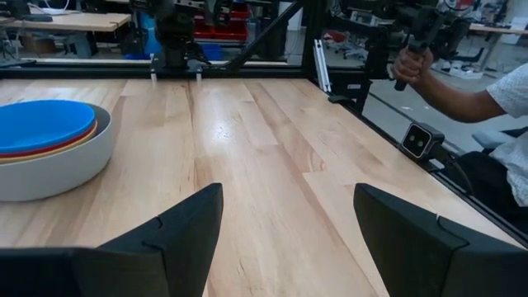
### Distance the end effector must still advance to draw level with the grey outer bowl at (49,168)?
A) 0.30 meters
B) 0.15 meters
B)

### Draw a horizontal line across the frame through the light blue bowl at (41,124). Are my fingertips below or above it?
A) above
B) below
B)

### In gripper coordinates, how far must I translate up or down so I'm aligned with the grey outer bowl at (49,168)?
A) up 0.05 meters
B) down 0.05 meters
B)

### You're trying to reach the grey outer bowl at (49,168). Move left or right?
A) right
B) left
B)

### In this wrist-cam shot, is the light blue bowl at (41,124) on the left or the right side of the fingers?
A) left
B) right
A)

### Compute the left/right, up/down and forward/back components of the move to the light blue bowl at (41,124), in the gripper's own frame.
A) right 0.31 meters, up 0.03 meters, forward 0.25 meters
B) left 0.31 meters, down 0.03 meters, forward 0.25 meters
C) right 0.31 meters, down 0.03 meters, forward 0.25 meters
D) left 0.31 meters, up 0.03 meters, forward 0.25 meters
B)

